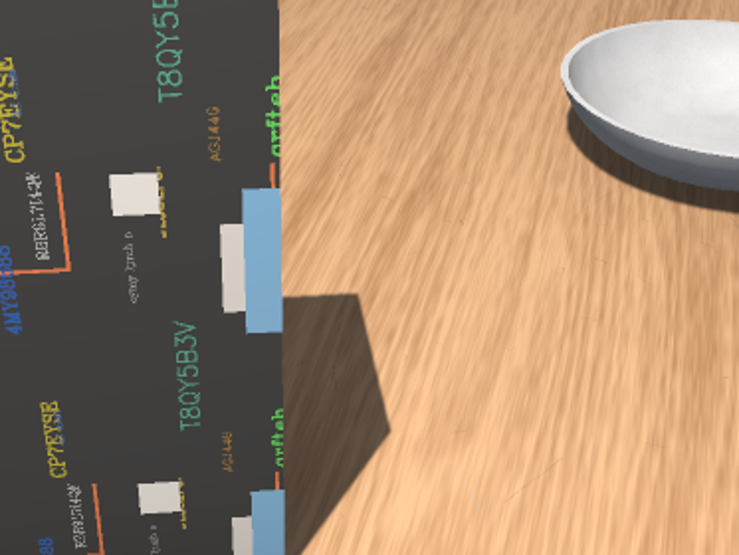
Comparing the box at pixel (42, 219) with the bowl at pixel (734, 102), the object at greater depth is the bowl.
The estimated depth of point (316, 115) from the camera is fifty-seven centimetres.
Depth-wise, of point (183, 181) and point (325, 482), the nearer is point (183, 181).
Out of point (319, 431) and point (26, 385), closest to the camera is point (26, 385).
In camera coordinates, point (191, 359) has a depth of thirty centimetres.
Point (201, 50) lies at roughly twenty-six centimetres from the camera.
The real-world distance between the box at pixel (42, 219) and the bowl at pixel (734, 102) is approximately thirty-nine centimetres.
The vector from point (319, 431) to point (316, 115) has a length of twenty-two centimetres.
